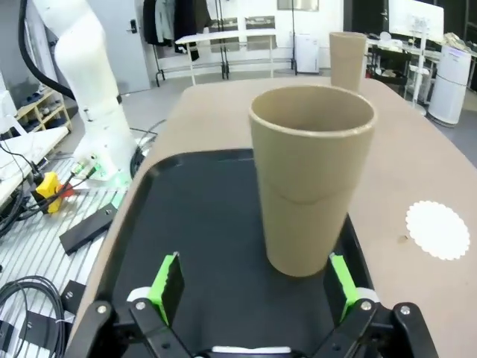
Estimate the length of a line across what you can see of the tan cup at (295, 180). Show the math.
Physical span ≈ 7.2 cm
Edge pixels: (258, 185), (360, 174)
Apparent span = sqrt((360 - 258)^2 + (185 - 174)^2) = 103 px
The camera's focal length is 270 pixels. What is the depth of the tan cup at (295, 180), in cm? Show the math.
Distance from the camera = focal length * physical span / apparent span = 270 * 7.2 / 103 = 18.9 cm
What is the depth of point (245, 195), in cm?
34.3
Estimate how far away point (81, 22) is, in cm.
44.5
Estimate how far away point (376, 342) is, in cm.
8.5
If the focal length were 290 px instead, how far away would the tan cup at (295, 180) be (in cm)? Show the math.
Distance from the camera = focal length * physical span / apparent span = 290 * 7.2 / 103 = 20.3 cm
